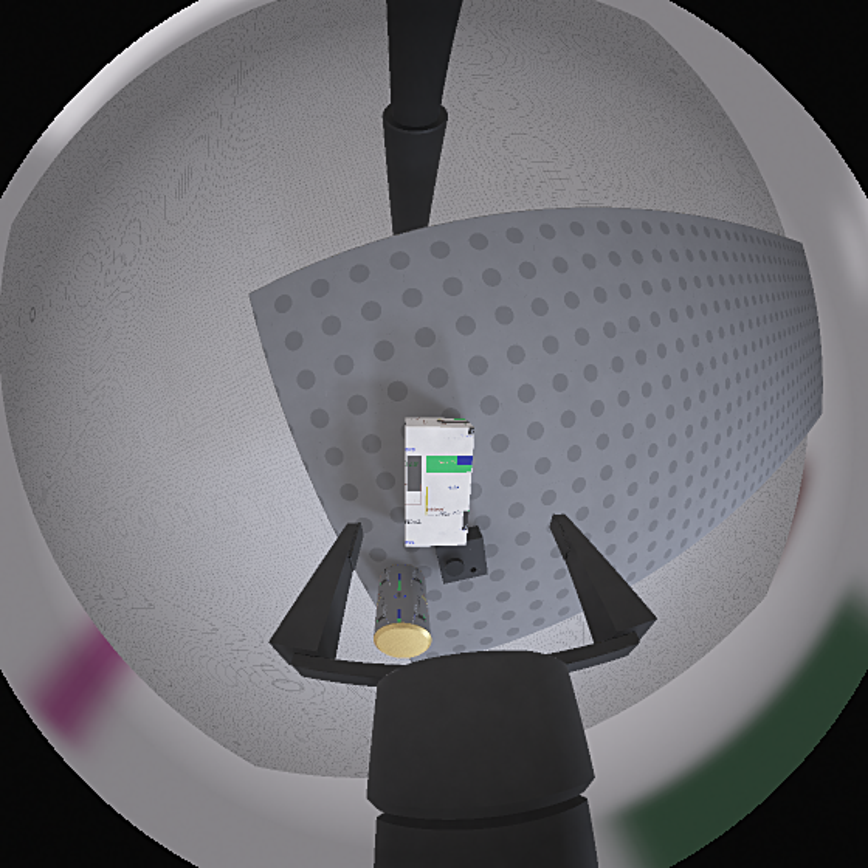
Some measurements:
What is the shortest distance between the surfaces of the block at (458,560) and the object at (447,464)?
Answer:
11 mm
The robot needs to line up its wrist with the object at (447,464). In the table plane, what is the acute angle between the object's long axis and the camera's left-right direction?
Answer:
88°
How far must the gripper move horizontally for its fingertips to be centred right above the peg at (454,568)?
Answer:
163 mm
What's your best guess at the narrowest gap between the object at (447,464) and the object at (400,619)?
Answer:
63 mm
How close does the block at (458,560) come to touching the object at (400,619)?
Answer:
25 mm
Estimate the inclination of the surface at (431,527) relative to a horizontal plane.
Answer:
0°
